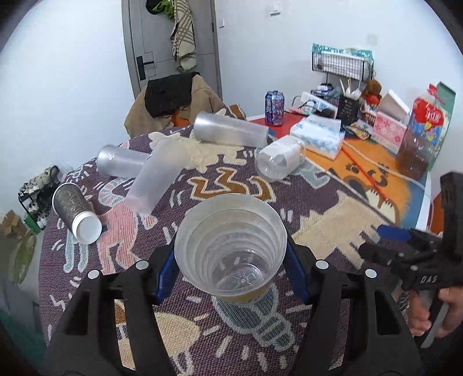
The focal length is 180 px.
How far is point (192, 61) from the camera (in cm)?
129.0
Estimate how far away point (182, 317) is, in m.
0.170
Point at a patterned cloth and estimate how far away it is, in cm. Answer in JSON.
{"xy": [209, 336], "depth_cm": 15.2}
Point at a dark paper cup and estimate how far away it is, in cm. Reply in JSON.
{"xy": [86, 224], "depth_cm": 22.9}
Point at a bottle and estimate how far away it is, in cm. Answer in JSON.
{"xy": [282, 157], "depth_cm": 31.5}
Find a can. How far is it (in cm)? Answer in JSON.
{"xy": [274, 98], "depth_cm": 50.7}
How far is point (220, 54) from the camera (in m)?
1.437
